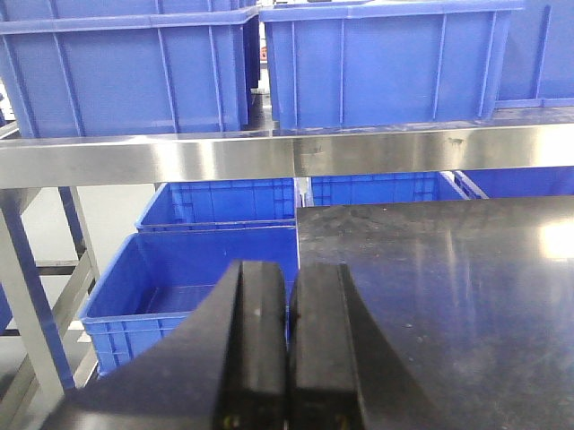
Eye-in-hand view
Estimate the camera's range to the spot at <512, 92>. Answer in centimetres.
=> 73.5 centimetres.
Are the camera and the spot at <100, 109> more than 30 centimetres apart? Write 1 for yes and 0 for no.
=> 1
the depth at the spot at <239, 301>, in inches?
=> 3.9 inches.
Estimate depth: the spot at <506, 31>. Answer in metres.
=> 0.607 metres.
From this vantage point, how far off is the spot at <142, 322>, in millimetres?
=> 802 millimetres.
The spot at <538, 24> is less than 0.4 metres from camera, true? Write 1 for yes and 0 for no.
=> 0
